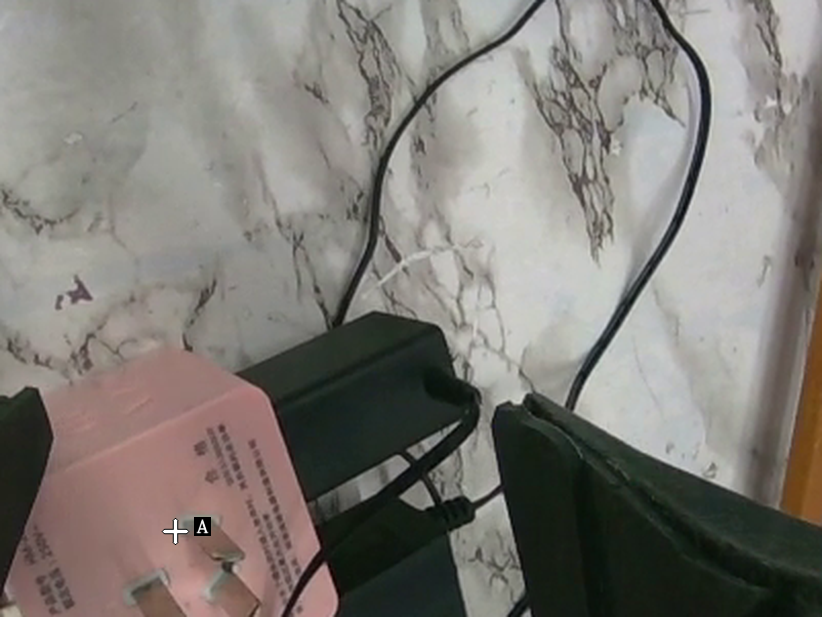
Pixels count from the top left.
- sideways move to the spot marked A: 1.9 cm to the left
